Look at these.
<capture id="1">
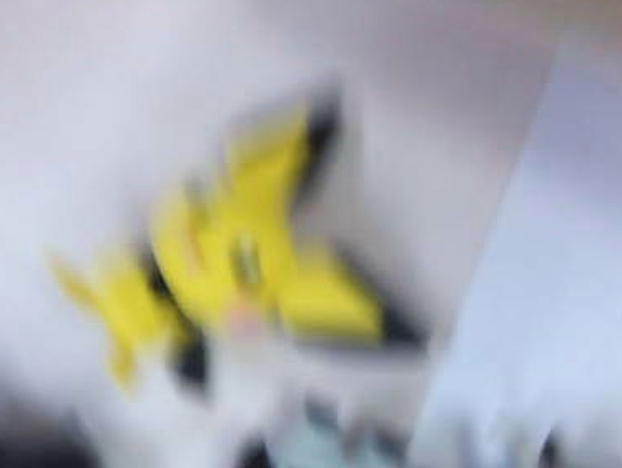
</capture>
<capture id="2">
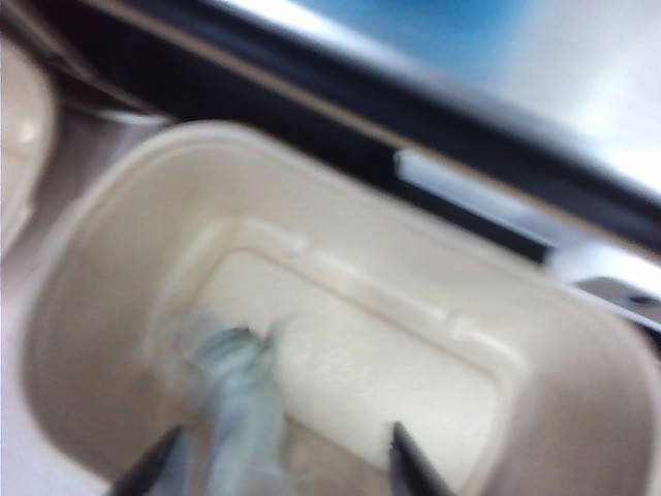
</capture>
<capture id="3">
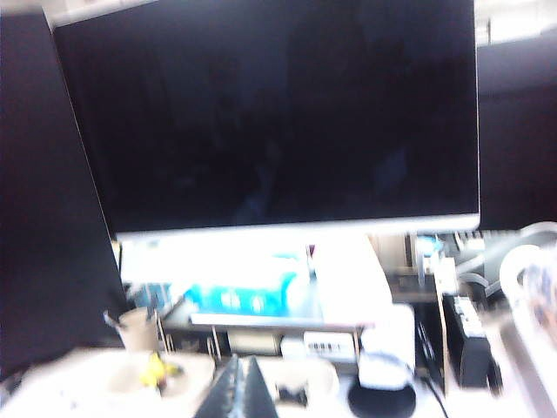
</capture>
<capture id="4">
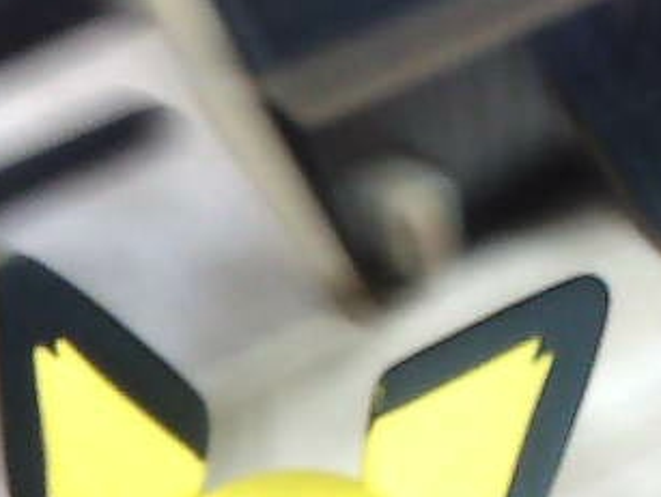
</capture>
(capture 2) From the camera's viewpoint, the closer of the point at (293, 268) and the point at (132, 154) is the point at (132, 154).
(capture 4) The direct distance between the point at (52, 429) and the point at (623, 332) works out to 4.1 in.
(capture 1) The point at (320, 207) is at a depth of 6.9 in.
